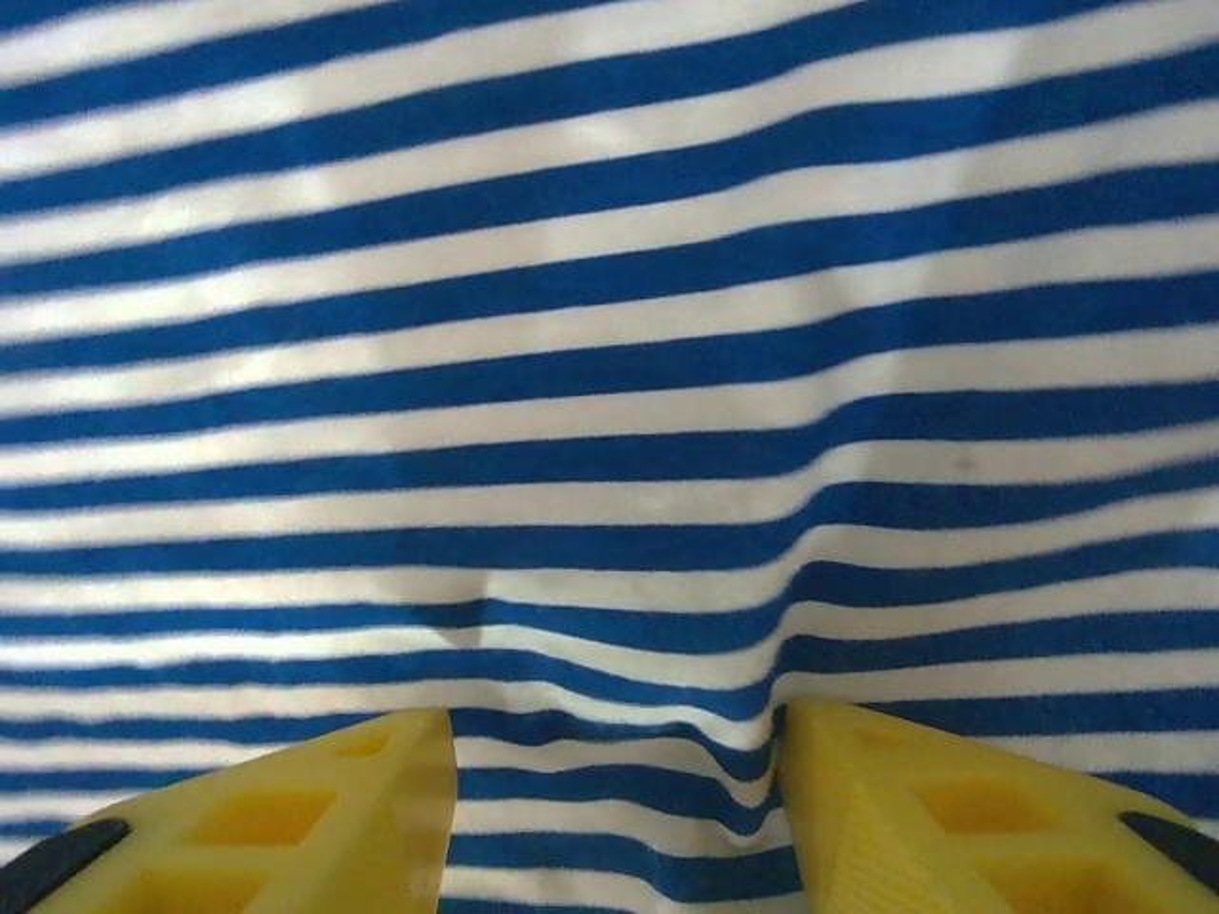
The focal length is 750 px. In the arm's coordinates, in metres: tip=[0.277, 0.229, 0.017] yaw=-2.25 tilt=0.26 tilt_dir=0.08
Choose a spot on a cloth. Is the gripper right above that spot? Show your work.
Cloth: pixel (599, 379)
Where the gripper would land: (625, 722)
Error right in the image ≈ -0.002 m
Error up in the image ≈ 0.046 m
Image right, in the arm's axes = (cos(yaw), sin(yaw)) = (cos(-2.25), sin(-2.25)) = (-0.628, -0.778)
Image up, in the arm's axes = (-sin(yaw), cos(yaw)) = (0.778, -0.628)
Move = error right × image right + error up × image up = -0.002 × (-0.628, -0.778) + 0.046 × (0.778, -0.628) = (0.037, -0.027) m
New position = tip + move = (0.277, 0.229) + (0.037, -0.027) = (0.314, 0.202) m
Distance to move = √(0.037² + (-0.027)²) = 0.046 m
Lined up (within 0.02 m)? 0.046 ≥ 0.02, so no
